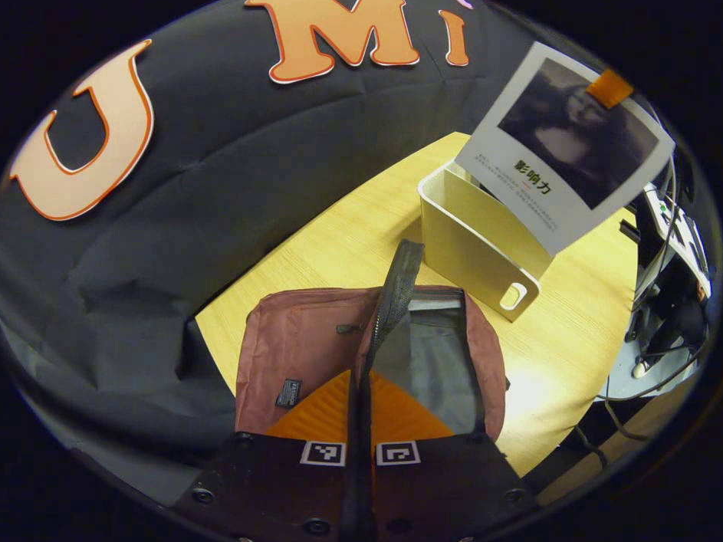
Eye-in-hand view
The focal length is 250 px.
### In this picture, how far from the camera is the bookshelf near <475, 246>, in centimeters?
Roughly 32.9 centimeters

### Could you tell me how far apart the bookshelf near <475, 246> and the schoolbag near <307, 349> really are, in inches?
Roughly 11.9 inches

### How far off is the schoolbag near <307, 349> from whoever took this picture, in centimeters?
Roughly 34.1 centimeters

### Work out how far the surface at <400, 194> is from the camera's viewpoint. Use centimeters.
Roughly 63.1 centimeters

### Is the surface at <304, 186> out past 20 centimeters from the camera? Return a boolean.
True

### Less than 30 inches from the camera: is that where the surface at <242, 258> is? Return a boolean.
True

